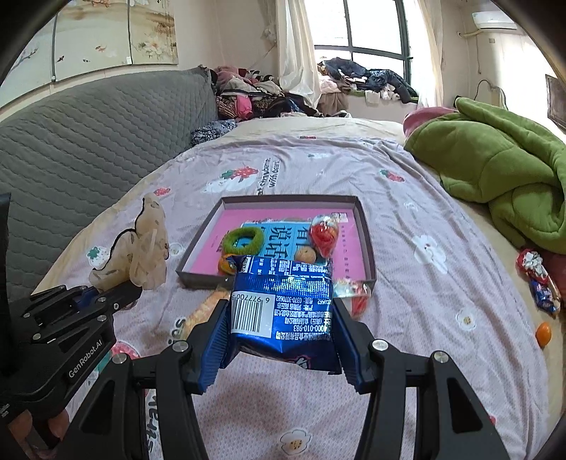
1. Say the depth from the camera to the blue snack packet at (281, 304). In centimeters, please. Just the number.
10.1
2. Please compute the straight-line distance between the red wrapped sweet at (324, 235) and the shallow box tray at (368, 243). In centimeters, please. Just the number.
7.6
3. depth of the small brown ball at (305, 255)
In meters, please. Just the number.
0.318
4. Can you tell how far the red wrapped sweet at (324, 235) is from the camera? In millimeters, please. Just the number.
321
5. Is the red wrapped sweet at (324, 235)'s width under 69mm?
Yep.
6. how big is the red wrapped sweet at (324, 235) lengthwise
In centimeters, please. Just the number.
6.7
